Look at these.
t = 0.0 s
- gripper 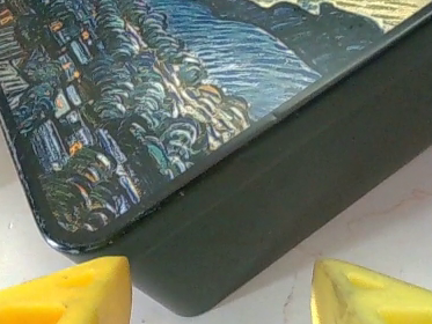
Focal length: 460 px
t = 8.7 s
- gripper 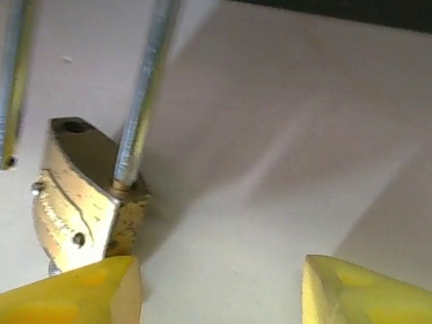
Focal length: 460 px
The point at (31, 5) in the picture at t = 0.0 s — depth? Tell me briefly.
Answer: Maybe 6.0in.
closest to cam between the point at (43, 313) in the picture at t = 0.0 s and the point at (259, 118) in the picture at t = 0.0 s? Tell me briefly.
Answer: The closer one is the point at (43, 313) in the picture at t = 0.0 s.
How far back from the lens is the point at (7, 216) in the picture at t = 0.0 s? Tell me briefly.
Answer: I'd say 8.7in.
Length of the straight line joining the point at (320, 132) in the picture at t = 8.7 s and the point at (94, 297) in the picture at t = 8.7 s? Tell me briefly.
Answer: Approximately 2.2in.
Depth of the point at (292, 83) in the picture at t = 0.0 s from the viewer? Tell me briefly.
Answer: Maybe 4.3in.
